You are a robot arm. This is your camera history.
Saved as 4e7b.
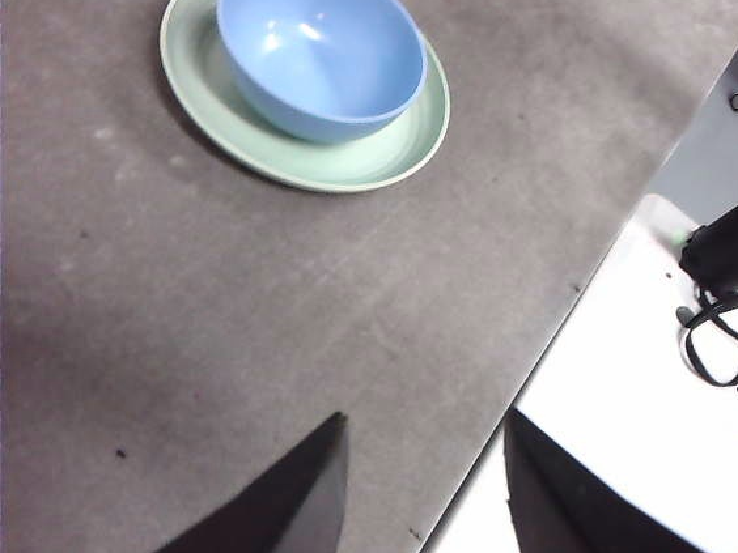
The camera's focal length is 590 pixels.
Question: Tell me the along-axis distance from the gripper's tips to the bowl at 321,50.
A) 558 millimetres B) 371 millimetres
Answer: B)

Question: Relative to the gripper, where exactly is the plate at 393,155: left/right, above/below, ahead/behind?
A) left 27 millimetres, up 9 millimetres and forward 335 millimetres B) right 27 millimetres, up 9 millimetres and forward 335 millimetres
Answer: A)

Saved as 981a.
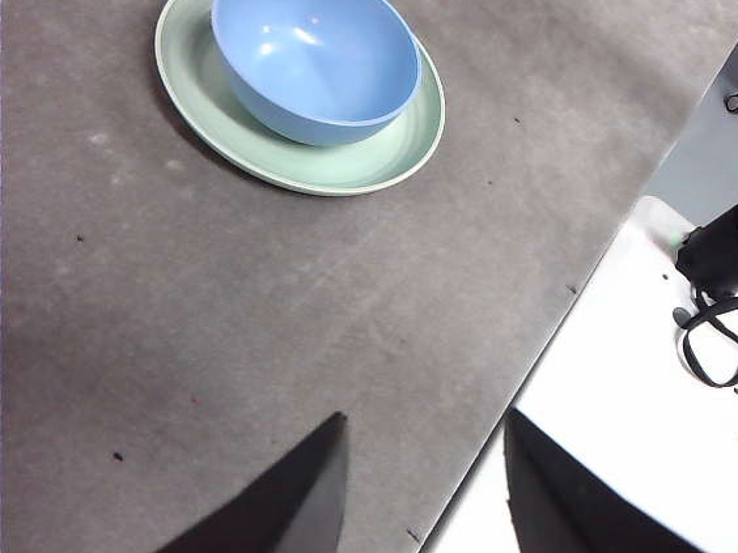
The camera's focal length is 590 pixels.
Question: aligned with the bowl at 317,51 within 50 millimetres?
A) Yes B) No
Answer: B)

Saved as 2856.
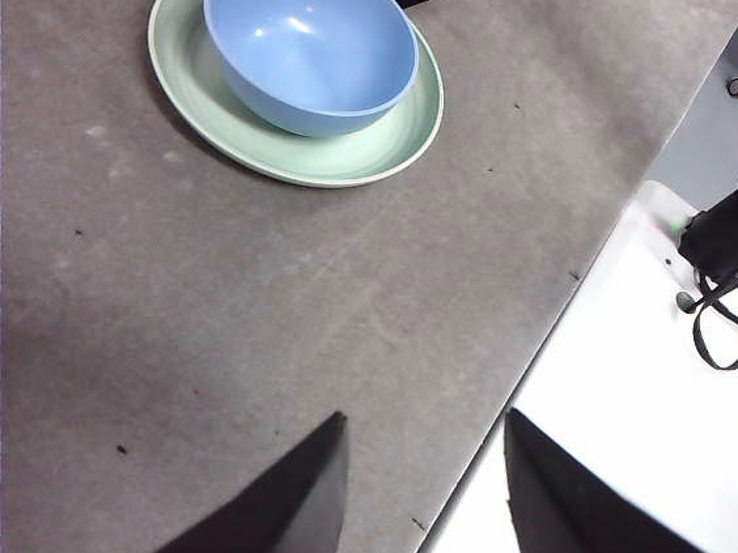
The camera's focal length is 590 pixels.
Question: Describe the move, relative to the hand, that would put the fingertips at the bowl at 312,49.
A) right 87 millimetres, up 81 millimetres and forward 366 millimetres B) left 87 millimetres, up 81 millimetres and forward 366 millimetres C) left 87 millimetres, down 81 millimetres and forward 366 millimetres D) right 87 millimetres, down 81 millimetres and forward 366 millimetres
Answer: B)

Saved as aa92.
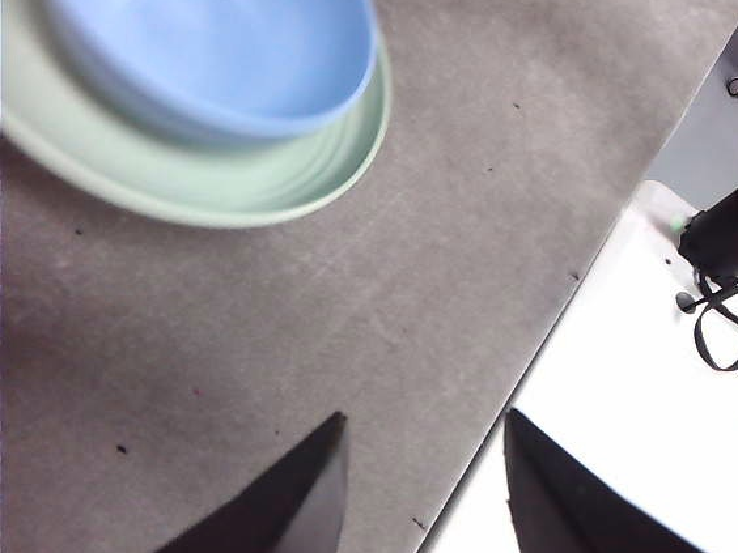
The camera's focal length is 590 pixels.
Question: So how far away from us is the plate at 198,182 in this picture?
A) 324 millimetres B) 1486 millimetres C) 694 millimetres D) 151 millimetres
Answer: A)

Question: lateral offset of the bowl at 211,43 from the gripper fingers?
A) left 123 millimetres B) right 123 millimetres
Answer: A)

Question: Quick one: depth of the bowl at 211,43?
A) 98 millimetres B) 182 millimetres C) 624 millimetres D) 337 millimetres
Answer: D)

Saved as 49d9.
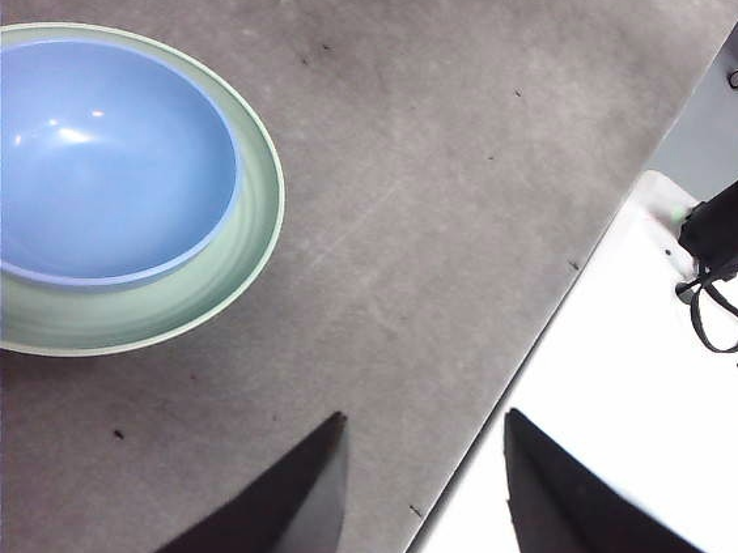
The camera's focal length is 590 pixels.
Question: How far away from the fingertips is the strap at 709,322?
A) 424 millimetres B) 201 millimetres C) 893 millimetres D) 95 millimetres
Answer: A)

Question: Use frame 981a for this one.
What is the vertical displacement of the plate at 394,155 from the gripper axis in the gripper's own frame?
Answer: Up 8 millimetres.

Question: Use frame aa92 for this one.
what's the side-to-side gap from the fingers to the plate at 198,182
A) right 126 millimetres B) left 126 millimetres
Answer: B)

